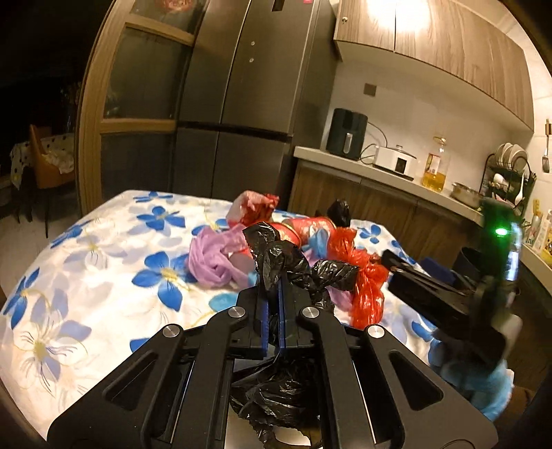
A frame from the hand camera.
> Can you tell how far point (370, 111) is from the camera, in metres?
Approx. 1.210 metres
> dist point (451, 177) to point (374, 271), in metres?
Approx. 1.460 metres
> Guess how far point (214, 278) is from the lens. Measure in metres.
Approx. 0.223 metres
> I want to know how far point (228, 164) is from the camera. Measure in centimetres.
Approx. 98.5 centimetres
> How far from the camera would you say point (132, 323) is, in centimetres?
Approx. 15.0 centimetres
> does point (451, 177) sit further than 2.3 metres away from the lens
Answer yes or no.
No
